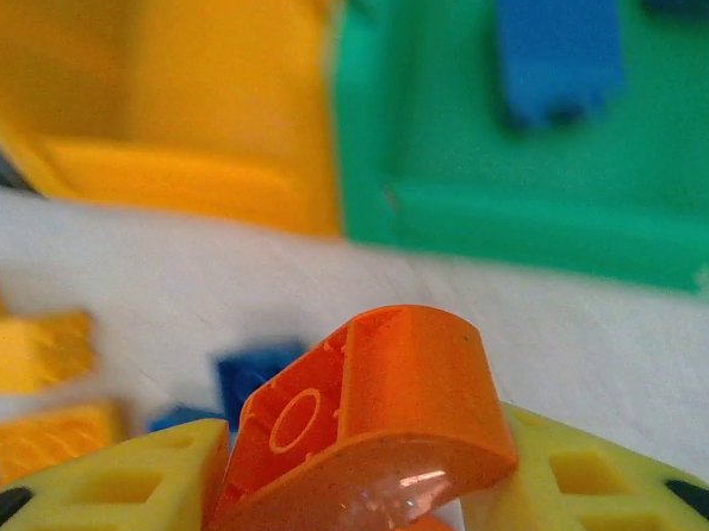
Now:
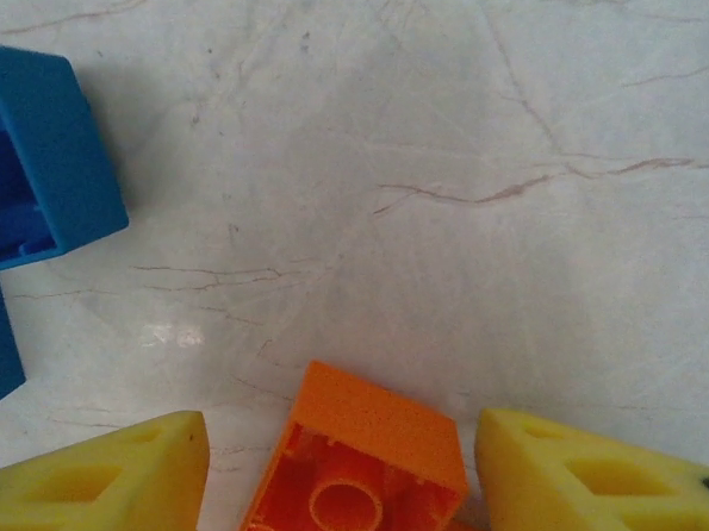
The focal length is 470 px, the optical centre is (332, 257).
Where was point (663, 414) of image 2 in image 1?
out of view
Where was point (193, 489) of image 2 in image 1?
on the gripper
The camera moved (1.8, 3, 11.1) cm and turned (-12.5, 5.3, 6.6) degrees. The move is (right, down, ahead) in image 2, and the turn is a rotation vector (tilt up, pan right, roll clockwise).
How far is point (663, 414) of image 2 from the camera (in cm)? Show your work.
Same point in image 1: out of view, so can't triangulate
Depth ≈ 9.2 cm
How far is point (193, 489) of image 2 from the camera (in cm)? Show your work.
Same point in image 1: it moves with the camera, so can't triangulate
Depth ≈ 8.5 cm
